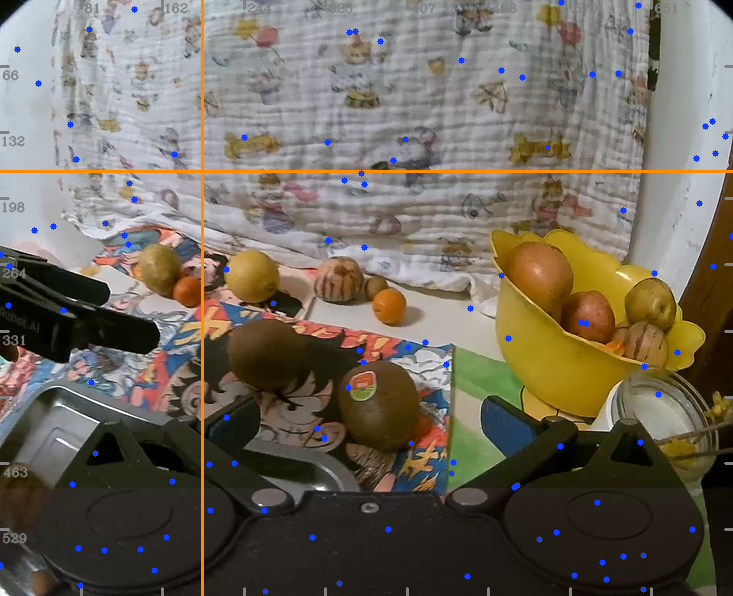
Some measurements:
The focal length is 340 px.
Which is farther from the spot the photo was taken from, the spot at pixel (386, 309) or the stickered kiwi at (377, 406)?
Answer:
I'd go with the spot at pixel (386, 309).
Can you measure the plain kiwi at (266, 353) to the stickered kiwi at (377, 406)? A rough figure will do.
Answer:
Around 92 millimeters.
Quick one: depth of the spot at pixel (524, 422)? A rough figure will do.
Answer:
It's about 97 millimeters away.
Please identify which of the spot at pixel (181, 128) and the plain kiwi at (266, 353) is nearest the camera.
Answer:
The nearer one is the plain kiwi at (266, 353).
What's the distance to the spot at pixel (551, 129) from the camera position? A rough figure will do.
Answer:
Roughly 268 millimeters from the viewpoint.
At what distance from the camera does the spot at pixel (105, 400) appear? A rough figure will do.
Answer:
211 millimeters, roughly.
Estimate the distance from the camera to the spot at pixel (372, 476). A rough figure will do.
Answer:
Somewhere near 209 millimeters.
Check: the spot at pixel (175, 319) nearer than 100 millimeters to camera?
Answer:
no
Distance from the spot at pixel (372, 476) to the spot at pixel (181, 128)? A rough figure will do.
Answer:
437 millimeters or so.
